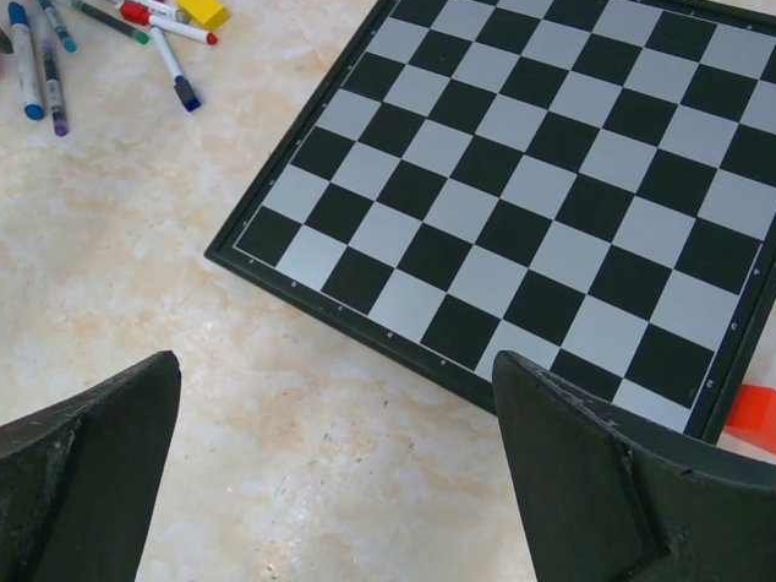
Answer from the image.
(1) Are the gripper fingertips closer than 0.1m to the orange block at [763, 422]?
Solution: No.
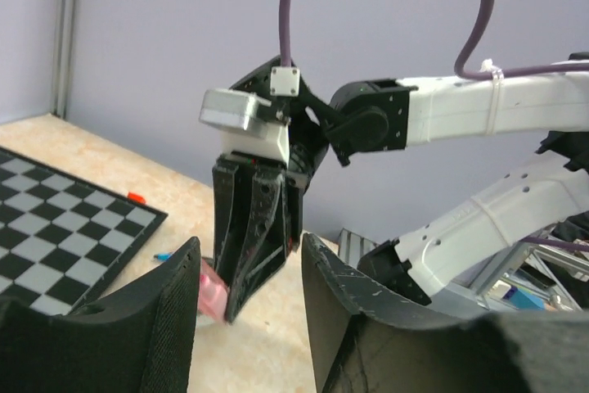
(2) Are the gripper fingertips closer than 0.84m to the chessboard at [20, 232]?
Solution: Yes.
